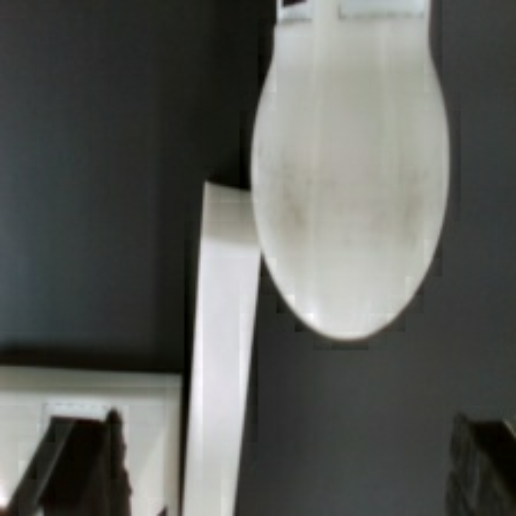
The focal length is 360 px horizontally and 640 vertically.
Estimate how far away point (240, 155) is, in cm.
14.6
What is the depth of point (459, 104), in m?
0.15
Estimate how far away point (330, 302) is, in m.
0.10
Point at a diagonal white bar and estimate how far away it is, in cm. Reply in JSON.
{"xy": [229, 252], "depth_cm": 12.2}
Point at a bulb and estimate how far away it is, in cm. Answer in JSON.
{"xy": [351, 173], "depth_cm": 9.2}
